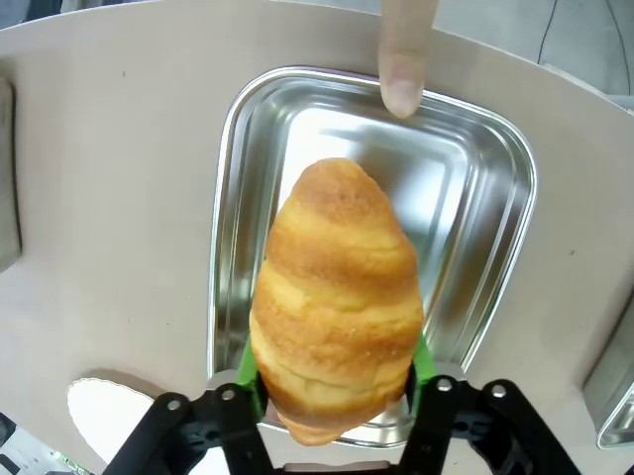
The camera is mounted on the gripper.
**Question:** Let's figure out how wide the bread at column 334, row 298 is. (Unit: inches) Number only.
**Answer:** 2.1

